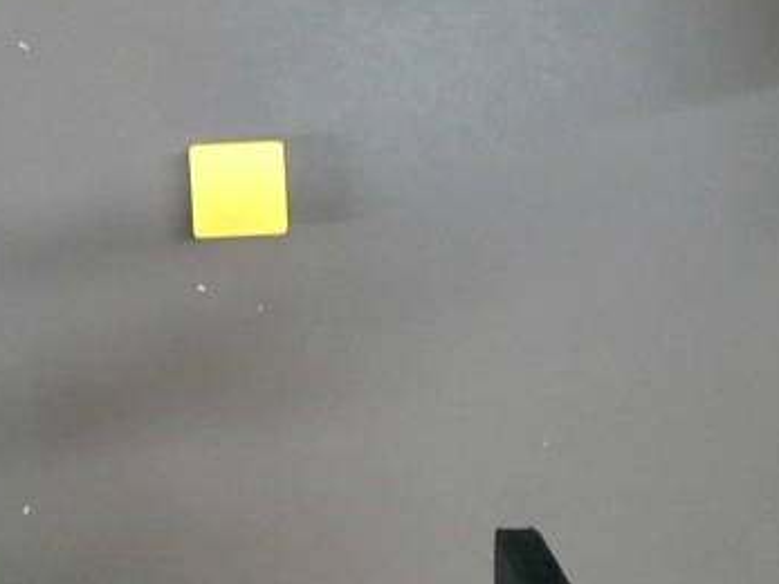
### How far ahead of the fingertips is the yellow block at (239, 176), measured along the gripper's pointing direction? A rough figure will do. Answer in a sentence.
Along the tool axis, the yellow block at (239, 176) sits beyond the tool tip by 12in.

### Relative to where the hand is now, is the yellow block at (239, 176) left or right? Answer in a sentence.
Horizontally, the yellow block at (239, 176) is offset from the gripper to the left.

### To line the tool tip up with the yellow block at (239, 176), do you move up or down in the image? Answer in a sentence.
The gripper, to aim squarely at the yellow block at (239, 176), must move in the image up.

